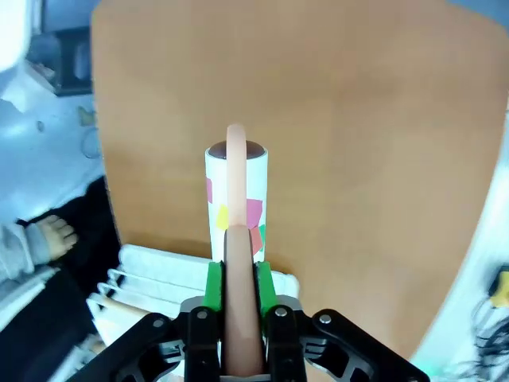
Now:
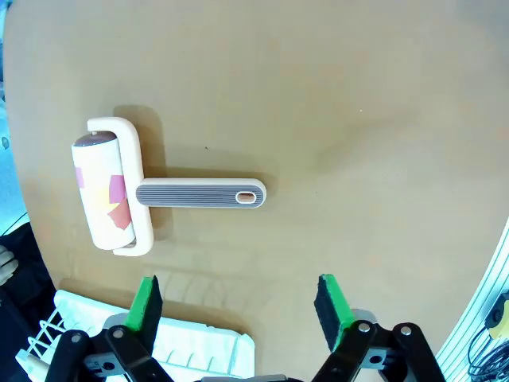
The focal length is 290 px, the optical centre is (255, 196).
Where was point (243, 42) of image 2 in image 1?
[307, 52]
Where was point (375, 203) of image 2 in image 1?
[393, 168]
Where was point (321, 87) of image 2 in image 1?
[358, 86]
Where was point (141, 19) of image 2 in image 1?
[232, 28]
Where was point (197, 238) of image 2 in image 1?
hidden
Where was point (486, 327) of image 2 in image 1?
[488, 298]
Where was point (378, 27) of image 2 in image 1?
[396, 47]
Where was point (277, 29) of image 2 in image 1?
[330, 45]
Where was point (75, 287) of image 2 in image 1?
[142, 240]
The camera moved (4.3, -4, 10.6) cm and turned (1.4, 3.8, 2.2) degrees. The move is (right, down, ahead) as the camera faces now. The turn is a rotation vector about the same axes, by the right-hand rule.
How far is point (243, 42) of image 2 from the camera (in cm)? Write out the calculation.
Match in image 1: (307, 52)
Lens distortion: too large to triangulate
Depth by eye ≈ 20.7 cm
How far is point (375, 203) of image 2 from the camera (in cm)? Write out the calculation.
Match in image 1: (393, 168)
Lens distortion: too large to triangulate
Depth by eye ≈ 24.7 cm
